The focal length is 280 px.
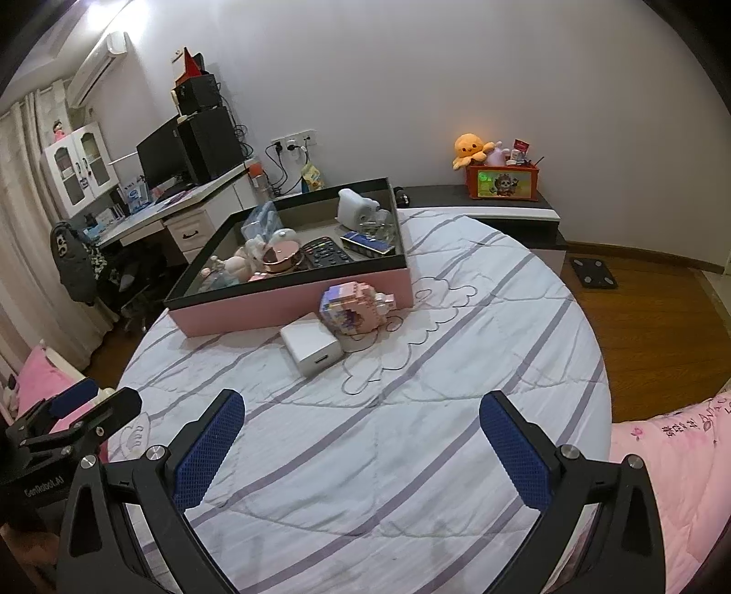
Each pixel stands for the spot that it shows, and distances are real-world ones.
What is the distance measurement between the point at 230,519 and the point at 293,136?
1.543 m

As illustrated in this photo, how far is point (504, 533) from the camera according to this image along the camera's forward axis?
0.362 feet

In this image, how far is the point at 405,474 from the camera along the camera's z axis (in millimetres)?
157

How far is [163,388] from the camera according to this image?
0.818 feet

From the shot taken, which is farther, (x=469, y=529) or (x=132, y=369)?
(x=132, y=369)

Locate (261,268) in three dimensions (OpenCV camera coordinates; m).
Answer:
(-0.124, -0.056, 0.336)

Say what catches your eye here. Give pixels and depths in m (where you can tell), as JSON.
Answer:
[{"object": "pink block toy", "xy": [352, 308], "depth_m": 0.232}, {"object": "box", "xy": [502, 182], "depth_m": 1.003}, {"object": "pink blanket", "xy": [675, 433]}, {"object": "white charger block", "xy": [312, 347], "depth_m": 0.232}]

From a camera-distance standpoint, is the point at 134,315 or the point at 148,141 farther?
the point at 134,315

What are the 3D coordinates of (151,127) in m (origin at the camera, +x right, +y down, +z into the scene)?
(-1.421, -1.271, 1.199)

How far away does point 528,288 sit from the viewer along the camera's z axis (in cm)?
24.7

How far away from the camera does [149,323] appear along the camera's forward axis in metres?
1.635

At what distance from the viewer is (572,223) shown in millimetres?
1190

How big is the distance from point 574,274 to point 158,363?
1.663 meters

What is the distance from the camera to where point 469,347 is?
0.217m

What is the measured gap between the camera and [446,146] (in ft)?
3.719

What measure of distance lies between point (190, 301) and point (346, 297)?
181 mm

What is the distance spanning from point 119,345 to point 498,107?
2.874m

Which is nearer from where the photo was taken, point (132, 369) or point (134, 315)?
point (132, 369)
